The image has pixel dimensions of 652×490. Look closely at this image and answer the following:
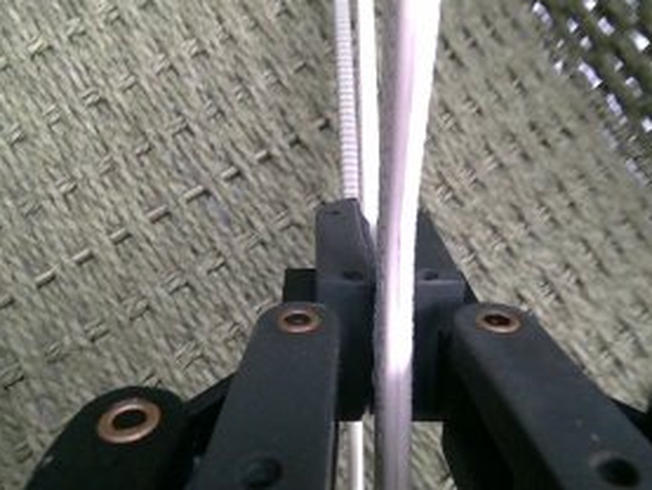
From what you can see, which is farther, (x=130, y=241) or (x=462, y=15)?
(x=462, y=15)

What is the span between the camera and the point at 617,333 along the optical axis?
7.36 inches

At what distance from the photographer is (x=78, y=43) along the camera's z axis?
0.18 metres

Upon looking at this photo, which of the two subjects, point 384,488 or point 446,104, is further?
point 446,104

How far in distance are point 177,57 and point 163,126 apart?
0.03m

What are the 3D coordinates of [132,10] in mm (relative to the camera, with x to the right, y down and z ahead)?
(-69, -84, 184)

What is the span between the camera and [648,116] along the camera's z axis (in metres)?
0.19

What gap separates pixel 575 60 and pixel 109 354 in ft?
0.67

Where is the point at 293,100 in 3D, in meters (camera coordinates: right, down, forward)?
(-0.012, -0.053, 0.187)

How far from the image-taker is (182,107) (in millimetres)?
180

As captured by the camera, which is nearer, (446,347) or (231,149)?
(446,347)

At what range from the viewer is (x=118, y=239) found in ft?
0.55

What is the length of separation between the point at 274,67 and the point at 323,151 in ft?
0.12

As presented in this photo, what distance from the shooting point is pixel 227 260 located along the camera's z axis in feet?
0.56

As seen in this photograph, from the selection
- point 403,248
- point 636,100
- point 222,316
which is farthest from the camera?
point 636,100

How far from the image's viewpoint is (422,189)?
0.19 m

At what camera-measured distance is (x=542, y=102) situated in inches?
7.98

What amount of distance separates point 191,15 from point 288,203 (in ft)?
0.26

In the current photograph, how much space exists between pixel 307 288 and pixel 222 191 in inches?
3.52

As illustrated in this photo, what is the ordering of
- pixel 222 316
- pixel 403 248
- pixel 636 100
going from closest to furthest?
pixel 403 248
pixel 222 316
pixel 636 100

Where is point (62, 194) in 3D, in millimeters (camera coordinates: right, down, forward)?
(-86, -16, 167)

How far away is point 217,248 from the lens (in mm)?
171

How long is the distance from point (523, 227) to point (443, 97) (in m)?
0.06
